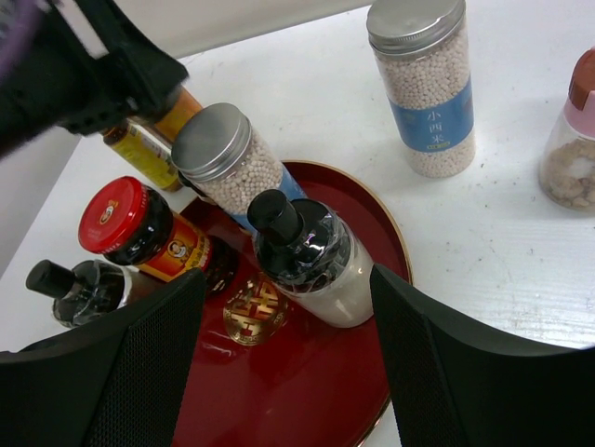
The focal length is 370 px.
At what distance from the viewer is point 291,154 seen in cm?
42.2

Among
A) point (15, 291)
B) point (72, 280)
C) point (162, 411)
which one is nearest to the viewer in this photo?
point (162, 411)

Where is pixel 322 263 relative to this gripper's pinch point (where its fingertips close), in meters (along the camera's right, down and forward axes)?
(0.018, 0.002, 0.063)

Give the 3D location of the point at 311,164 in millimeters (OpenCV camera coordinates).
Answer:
(13, -62, 364)

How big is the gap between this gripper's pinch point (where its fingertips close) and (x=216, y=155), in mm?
114

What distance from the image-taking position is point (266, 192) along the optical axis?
0.667ft

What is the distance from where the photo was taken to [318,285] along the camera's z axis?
22.2 cm

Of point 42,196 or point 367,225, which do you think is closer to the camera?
point 367,225

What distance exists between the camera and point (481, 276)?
0.275 metres

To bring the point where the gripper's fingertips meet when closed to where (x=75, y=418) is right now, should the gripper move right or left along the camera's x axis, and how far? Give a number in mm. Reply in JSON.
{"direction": "left", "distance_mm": 35}

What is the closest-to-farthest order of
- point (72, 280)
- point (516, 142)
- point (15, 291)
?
point (72, 280)
point (516, 142)
point (15, 291)

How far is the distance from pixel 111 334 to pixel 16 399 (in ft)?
0.093

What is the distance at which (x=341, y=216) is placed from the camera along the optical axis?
35.1 cm

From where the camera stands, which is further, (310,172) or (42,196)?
(42,196)

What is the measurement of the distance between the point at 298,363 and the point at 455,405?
0.250 meters

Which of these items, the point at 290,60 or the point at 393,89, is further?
the point at 290,60

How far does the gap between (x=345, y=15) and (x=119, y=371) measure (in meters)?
0.541

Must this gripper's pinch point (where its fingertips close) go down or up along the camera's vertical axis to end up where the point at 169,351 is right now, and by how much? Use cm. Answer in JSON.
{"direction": "down", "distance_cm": 1.8}

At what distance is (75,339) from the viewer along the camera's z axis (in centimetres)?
7.9

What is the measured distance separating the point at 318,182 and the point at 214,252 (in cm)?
12.5

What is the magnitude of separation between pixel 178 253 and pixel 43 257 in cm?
38.8

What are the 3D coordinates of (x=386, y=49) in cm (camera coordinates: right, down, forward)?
(5.4, -10.9, 22.5)

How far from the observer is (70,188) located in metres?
0.623

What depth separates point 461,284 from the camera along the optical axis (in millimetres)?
278

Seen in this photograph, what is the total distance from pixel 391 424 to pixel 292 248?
15.3 centimetres

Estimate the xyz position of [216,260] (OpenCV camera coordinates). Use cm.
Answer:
(-7.9, 3.2, 35.0)

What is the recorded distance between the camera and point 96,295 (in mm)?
288
